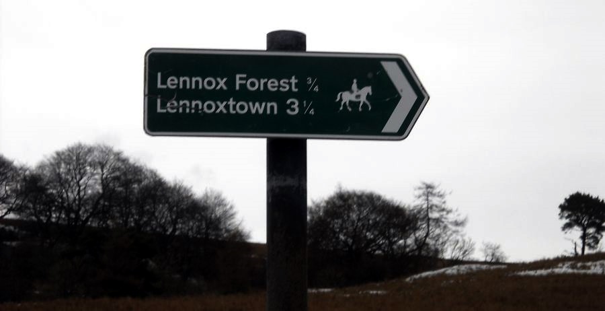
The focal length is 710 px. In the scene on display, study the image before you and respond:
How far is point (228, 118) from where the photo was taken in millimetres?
3059

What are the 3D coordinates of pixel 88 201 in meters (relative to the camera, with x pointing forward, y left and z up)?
(53.69, 16.19, -3.48)

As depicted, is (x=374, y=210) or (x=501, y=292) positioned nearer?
(x=501, y=292)

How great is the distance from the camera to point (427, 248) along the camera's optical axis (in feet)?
183

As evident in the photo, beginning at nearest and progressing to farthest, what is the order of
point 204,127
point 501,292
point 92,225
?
point 204,127 → point 501,292 → point 92,225

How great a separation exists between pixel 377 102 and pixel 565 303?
54.2ft

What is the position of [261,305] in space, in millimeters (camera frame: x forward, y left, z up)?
(17984, 1047, -3806)

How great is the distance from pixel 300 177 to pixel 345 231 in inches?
2037

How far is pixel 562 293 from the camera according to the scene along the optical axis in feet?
66.3

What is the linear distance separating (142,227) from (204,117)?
2029 inches

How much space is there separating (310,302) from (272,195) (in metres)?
16.7

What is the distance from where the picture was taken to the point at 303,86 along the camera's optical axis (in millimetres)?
3104

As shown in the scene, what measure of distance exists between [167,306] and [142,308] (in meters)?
0.69

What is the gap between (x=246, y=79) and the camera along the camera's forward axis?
309cm

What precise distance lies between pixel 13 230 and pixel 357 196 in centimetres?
2613

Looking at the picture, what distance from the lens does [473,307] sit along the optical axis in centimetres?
1681

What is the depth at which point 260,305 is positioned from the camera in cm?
1800

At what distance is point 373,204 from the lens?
57094mm

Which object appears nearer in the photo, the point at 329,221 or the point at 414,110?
the point at 414,110

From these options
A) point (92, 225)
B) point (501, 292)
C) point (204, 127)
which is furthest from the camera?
point (92, 225)

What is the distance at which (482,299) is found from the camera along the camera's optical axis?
63.9ft

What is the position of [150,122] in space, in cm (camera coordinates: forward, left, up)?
(305, 65, 14)

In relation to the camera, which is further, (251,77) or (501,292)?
(501,292)
